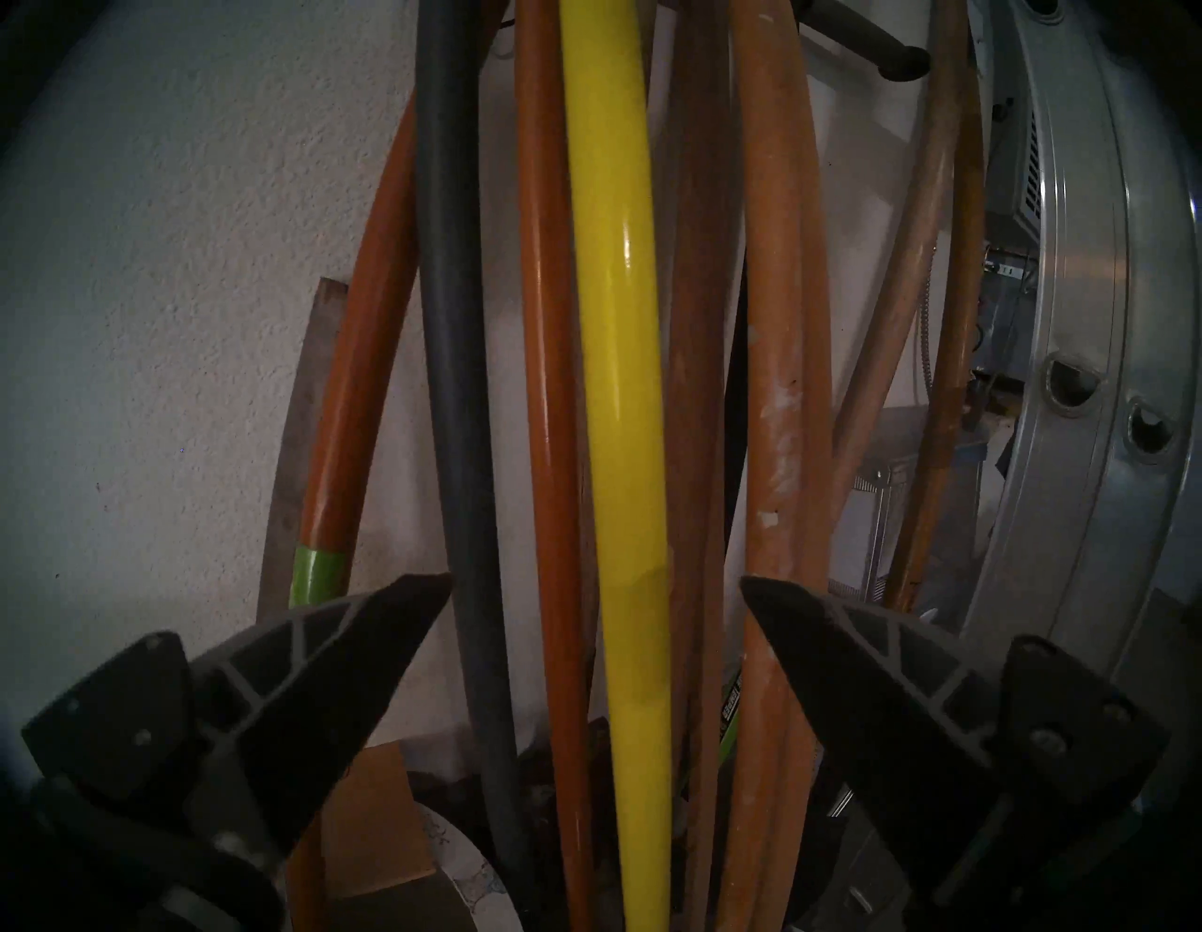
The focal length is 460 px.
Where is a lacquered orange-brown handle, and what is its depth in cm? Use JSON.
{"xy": [545, 390], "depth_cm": 20.3}
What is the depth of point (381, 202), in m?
0.210
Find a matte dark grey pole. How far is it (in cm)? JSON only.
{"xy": [447, 325], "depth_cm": 21.3}
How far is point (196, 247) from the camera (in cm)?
21.7
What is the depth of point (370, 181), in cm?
25.2
